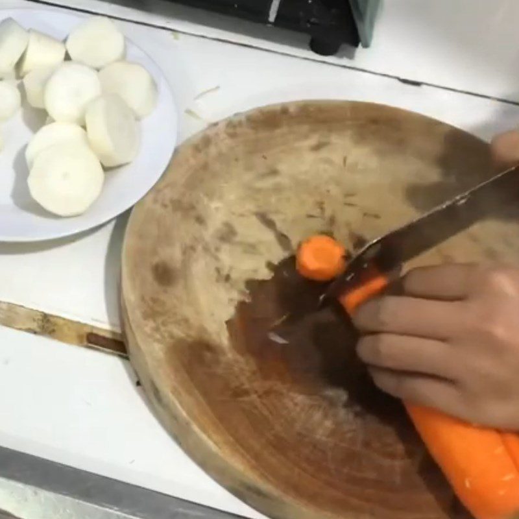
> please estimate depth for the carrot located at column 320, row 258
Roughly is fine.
I'd say 81 centimeters.
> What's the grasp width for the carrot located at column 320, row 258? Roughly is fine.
I'd estimate 3 centimeters.
